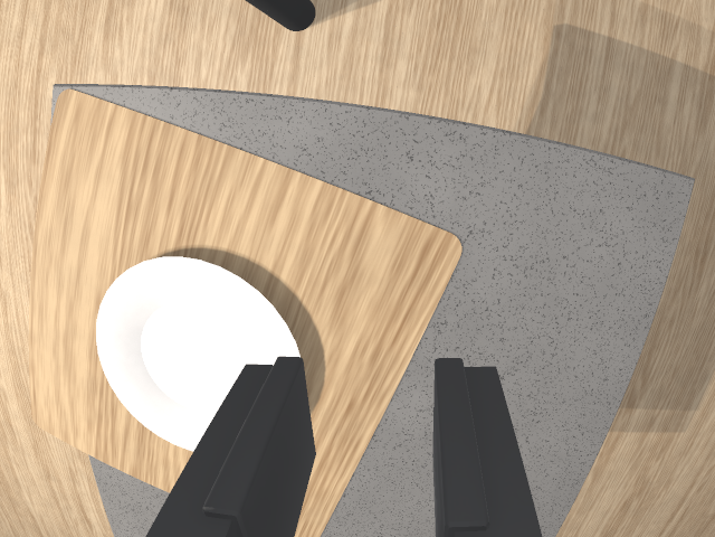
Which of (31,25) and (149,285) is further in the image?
(31,25)

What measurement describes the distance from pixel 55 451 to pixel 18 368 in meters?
0.391

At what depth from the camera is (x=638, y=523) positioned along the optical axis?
1.533m

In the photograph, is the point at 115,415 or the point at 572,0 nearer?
the point at 115,415

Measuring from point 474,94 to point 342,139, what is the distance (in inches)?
34.07

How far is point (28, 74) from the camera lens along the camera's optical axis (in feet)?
3.715

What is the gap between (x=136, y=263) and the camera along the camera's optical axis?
38.1cm

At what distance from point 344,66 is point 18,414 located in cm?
180.9

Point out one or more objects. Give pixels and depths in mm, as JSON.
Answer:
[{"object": "plate", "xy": [183, 341], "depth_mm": 397}]

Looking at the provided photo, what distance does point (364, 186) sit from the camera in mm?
347

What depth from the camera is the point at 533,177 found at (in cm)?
33.4

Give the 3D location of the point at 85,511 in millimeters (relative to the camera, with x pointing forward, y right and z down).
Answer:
(1729, -1250, 1078)

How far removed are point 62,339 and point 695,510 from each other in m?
2.275

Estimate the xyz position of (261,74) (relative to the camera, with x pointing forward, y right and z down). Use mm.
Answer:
(1106, -243, -477)

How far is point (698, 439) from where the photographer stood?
137.8cm

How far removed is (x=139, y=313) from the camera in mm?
388

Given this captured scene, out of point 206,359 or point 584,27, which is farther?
point 584,27

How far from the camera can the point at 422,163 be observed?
13.32 inches
